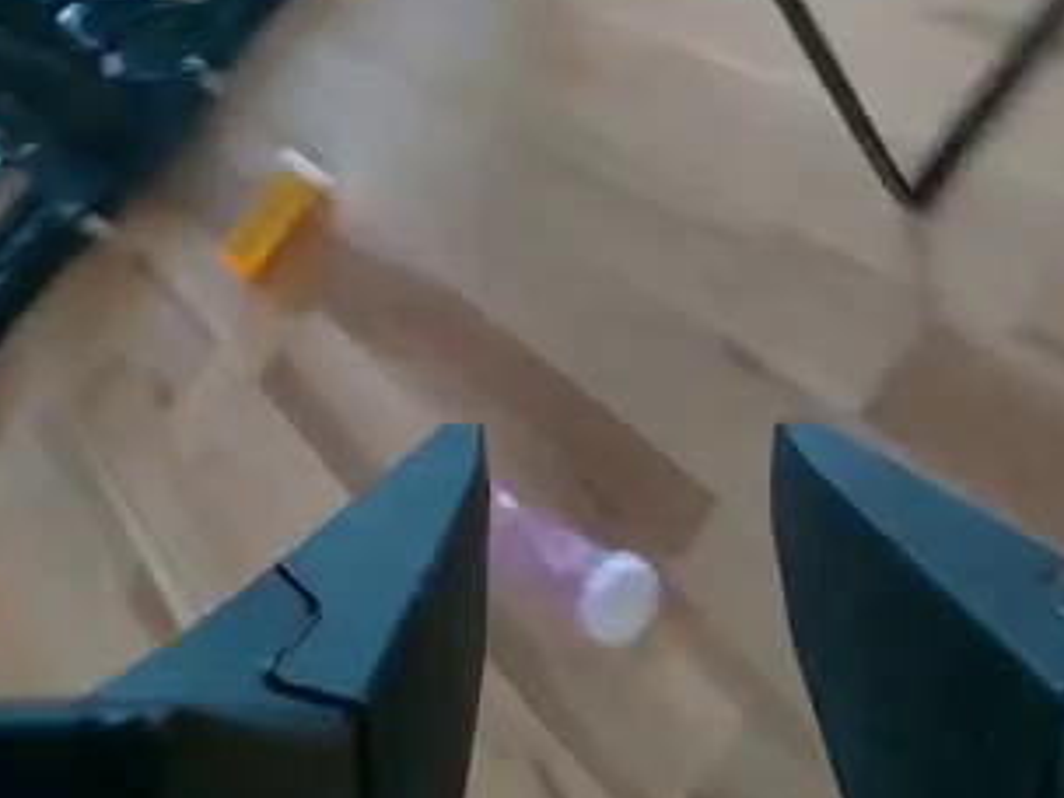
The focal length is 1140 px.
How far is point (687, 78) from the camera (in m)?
0.452
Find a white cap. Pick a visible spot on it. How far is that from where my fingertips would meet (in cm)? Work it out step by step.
Where the fingertips would meet: at (651, 465), depth: about 10.9 cm
White cap: at (624, 582), depth: about 35.2 cm
Ahead = object depth - fingertip depth = 35.2 - 10.9 = 24.3 cm
Right of the fingertips: about 1.5 cm
Down from the fingertips: about 7.8 cm
Total distance = sqrt(ahead^2 + right^2 + down^2) = sqrt(24.3^2 + 1.5^2 + 7.8^2) = 25.6 cm
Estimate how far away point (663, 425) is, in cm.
37.6
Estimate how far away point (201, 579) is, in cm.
46.0
